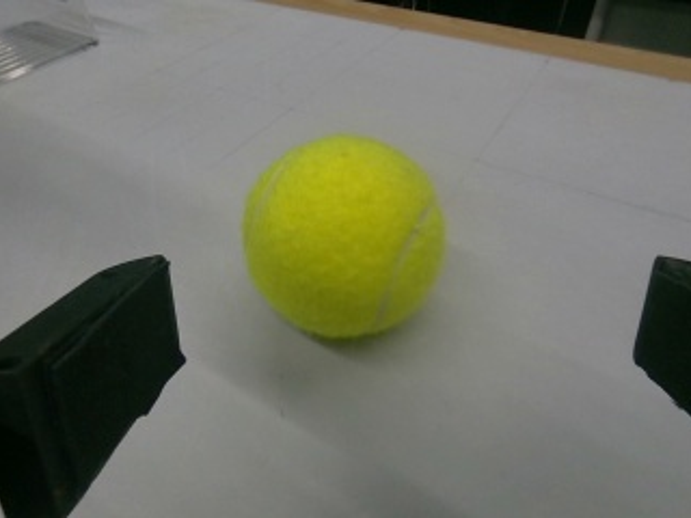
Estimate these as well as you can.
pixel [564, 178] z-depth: 23 cm
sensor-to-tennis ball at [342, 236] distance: 13 cm
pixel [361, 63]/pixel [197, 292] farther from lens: Pixel [361, 63]
